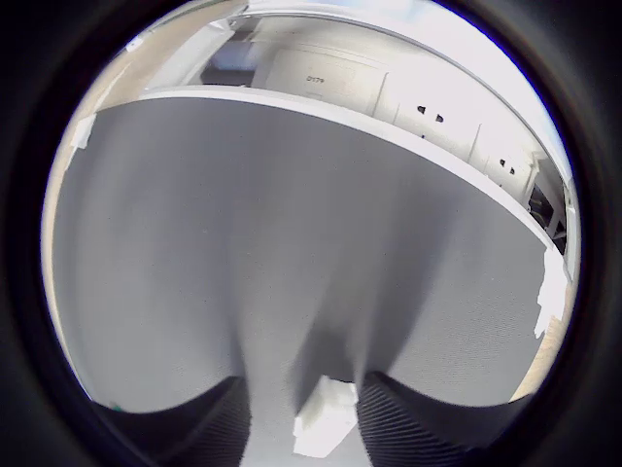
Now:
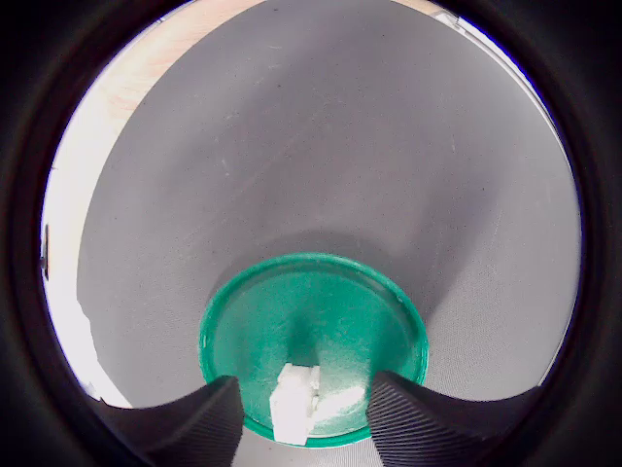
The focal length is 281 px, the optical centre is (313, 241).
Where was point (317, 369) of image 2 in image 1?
moved
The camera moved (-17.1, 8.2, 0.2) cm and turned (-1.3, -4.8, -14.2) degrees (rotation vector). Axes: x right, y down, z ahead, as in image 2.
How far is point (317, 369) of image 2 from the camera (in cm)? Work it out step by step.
Same point in image 1: it moved, so can't triangulate
Depth by eye ≈ 8.6 cm
